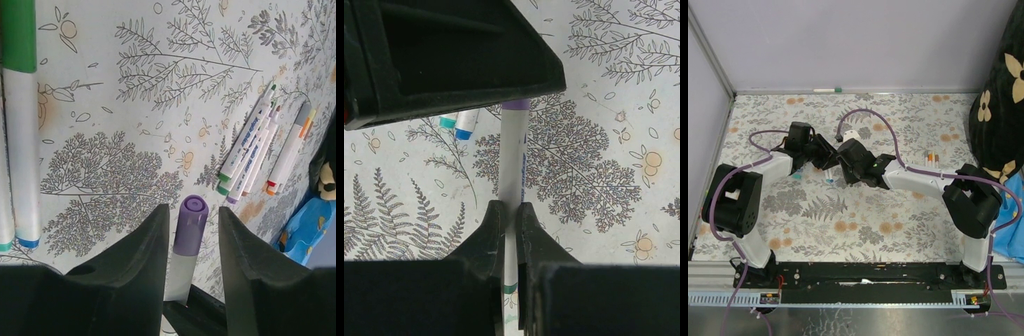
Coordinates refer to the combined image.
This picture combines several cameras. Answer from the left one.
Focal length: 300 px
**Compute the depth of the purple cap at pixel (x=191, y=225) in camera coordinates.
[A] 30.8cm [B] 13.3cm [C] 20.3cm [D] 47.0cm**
B

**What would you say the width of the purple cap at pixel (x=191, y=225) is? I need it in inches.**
0.5in

